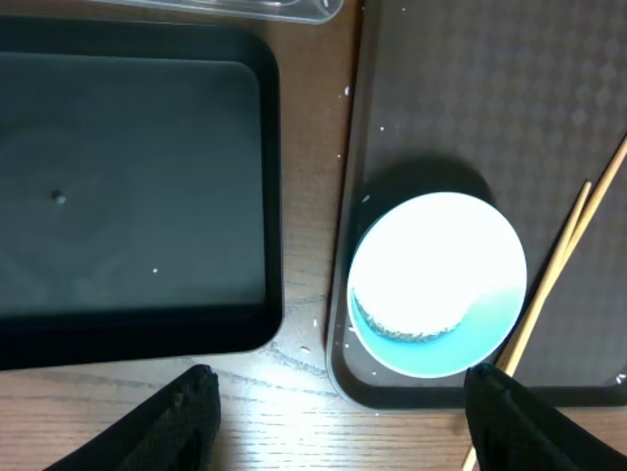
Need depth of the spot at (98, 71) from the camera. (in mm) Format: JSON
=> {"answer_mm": 260}
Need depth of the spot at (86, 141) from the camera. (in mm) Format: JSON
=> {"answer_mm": 265}
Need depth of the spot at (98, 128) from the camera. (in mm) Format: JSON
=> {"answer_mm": 265}
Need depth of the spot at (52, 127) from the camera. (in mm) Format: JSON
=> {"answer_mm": 262}
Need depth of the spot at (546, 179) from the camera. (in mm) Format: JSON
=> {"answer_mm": 309}
